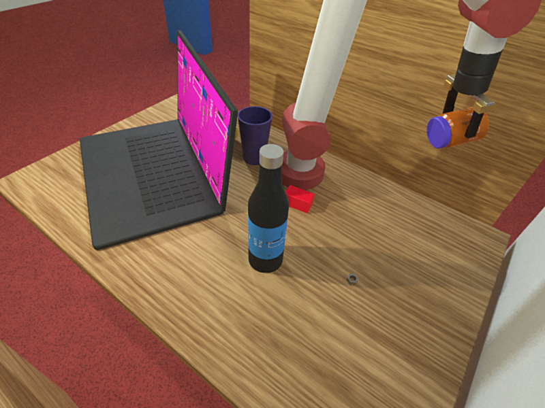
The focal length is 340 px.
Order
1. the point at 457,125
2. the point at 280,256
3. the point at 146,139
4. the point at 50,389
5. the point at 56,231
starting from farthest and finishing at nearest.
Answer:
the point at 50,389
the point at 146,139
the point at 457,125
the point at 56,231
the point at 280,256

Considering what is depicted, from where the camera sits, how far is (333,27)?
20.41 inches

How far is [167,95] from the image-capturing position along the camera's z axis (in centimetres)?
268.7

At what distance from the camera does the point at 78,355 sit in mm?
1301

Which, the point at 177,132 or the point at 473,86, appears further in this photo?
the point at 177,132

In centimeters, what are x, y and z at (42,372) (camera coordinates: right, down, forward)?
(-83.7, 61.4, 125.4)

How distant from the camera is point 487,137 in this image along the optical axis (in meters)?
0.867

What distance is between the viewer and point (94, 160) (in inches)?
29.27

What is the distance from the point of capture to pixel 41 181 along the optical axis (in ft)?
2.321

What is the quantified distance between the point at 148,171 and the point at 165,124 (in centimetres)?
18.3

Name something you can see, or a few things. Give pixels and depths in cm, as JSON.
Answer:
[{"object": "laptop", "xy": [163, 162], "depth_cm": 74.6}, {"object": "jar", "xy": [454, 128], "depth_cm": 68.4}, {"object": "block", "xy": [300, 198], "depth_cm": 66.2}, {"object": "bottle", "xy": [268, 213], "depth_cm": 47.6}]

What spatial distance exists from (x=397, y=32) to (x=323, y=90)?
423 millimetres

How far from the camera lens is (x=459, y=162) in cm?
94.8

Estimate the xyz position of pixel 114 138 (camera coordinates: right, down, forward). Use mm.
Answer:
(-367, -153, 802)

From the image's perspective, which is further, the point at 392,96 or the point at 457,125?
the point at 392,96

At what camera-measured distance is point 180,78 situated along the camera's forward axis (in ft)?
2.531

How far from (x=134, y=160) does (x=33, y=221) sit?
0.222 m

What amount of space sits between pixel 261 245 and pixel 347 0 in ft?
1.239
